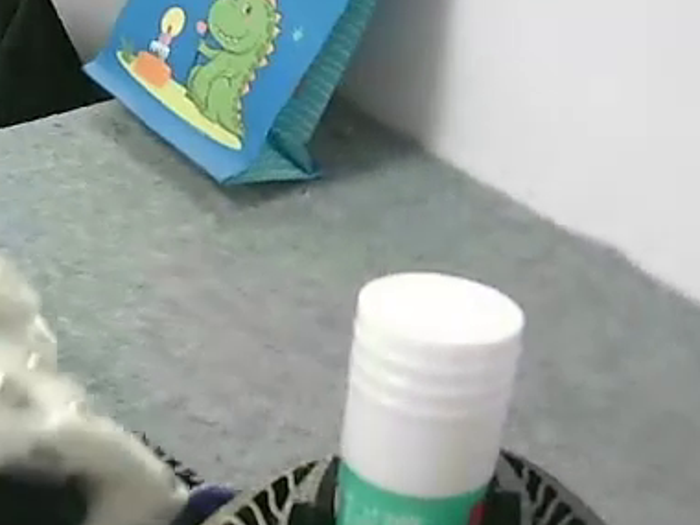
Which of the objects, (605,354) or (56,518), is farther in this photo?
(605,354)

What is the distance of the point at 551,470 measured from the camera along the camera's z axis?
364mm

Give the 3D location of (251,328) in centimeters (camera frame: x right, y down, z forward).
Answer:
(-5.0, 3.4, 43.3)

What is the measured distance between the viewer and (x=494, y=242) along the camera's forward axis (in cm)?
49.5

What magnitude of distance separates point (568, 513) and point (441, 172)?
46.1 cm

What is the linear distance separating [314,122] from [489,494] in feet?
1.554

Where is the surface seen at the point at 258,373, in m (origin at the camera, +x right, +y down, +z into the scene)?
(-0.044, 0.054, 0.409)

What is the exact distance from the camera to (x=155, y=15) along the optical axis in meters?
0.632

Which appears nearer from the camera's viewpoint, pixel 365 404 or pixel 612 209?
pixel 365 404

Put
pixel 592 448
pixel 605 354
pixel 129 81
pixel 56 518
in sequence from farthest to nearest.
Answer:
pixel 129 81, pixel 605 354, pixel 592 448, pixel 56 518

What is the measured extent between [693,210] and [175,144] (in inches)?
13.04

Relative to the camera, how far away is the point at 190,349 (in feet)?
1.382

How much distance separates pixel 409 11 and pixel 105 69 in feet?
0.741

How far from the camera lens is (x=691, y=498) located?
35.1 centimetres

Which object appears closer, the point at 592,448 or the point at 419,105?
the point at 592,448

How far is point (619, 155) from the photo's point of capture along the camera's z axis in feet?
1.674

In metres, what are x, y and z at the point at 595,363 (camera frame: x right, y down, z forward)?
(0.127, 0.052, 0.417)

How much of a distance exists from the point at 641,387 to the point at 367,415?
1.115 ft

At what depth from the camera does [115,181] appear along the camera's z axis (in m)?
0.536

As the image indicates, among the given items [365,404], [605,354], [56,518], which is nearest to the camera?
[365,404]

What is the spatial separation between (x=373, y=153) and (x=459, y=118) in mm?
78

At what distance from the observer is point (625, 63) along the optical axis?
0.484 meters

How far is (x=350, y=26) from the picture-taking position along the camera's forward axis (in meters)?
0.554
